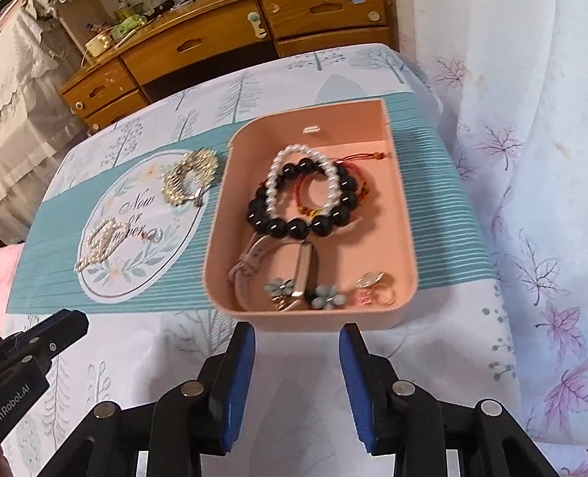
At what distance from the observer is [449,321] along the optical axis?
0.171m

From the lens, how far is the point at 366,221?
22.4 cm

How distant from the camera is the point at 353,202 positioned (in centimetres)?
20.6

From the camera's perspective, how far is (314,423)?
161 millimetres

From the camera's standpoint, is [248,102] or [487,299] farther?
[248,102]

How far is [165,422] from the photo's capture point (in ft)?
0.191

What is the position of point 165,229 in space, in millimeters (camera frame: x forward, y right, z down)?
(282, -130, -11)

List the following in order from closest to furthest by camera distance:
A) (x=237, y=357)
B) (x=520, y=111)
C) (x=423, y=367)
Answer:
(x=237, y=357)
(x=423, y=367)
(x=520, y=111)

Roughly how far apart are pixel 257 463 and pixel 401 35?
0.866 meters

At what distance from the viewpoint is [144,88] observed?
86.4 cm

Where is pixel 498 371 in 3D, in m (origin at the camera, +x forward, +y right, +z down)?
(0.144, 0.132, 0.083)

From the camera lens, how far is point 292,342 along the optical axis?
7.61 inches

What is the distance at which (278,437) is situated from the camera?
0.529 feet

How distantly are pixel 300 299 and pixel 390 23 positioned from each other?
34.02 inches

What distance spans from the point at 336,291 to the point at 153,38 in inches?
37.89

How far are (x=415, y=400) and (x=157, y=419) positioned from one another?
0.069 meters

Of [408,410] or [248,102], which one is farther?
[248,102]
